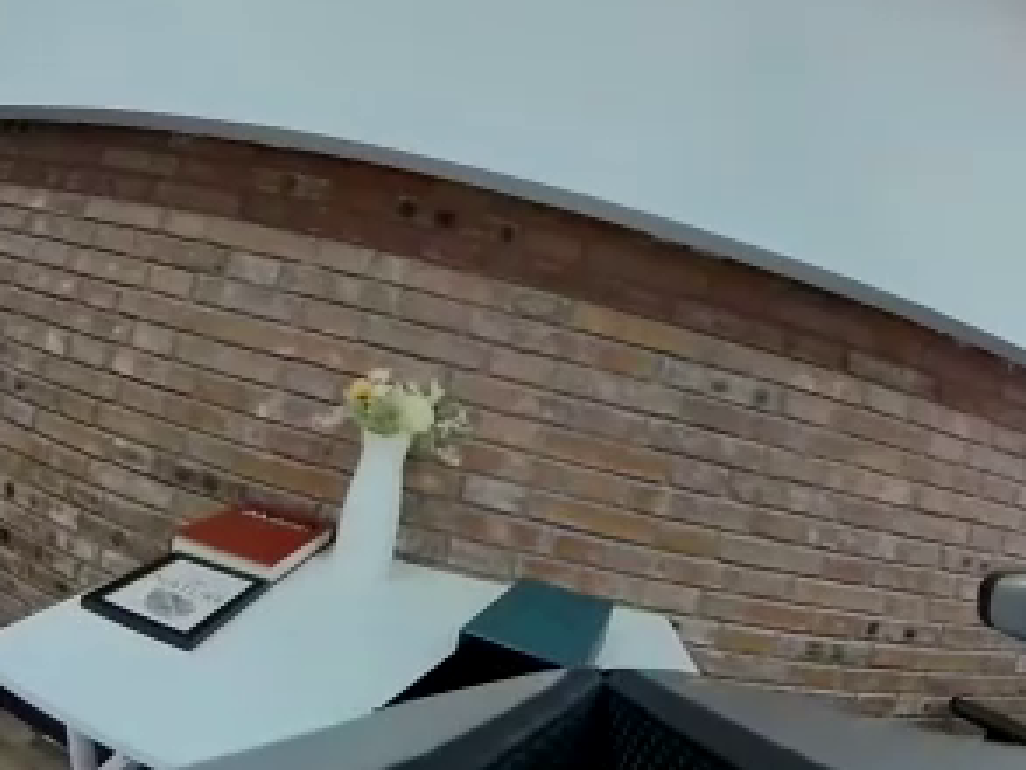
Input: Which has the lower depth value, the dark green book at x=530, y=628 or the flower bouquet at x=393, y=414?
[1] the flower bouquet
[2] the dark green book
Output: [2]
